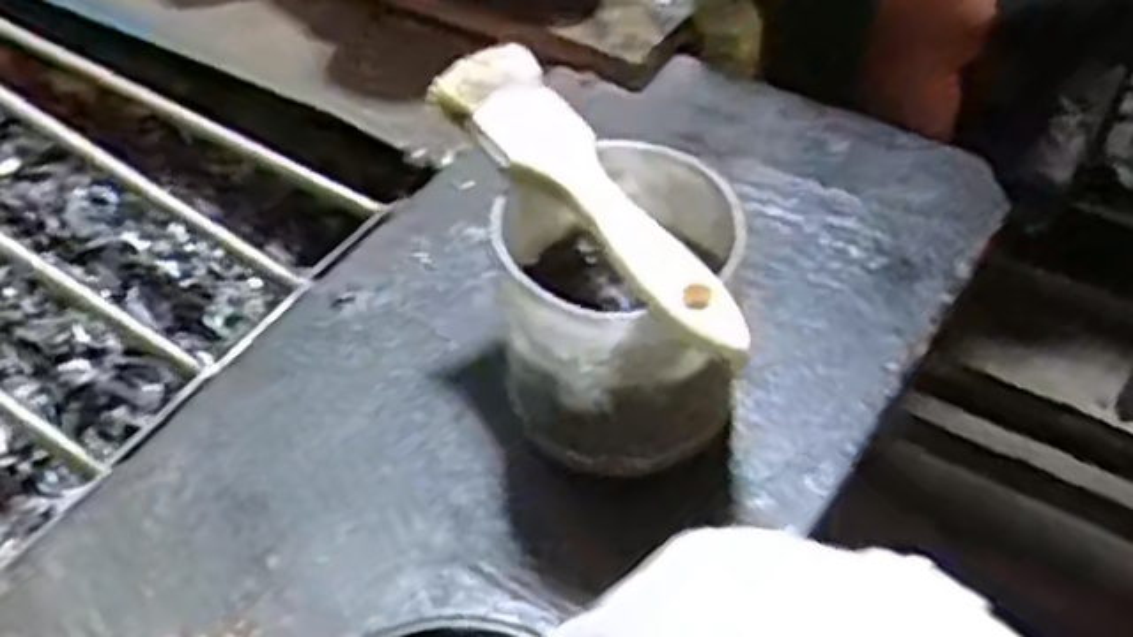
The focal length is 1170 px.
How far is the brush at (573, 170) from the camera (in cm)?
40.0
